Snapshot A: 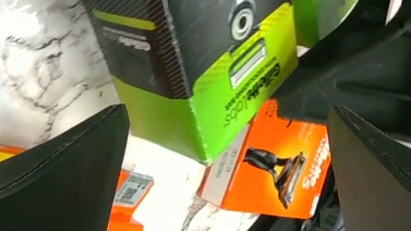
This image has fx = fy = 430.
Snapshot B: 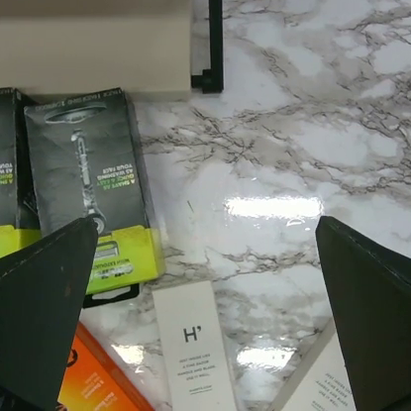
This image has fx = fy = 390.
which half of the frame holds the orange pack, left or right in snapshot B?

left

